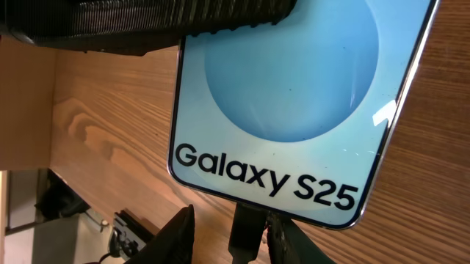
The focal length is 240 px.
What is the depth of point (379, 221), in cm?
23.1
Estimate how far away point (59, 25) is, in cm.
6.8
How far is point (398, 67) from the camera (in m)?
0.064
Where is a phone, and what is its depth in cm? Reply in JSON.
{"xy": [292, 87], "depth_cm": 7.4}
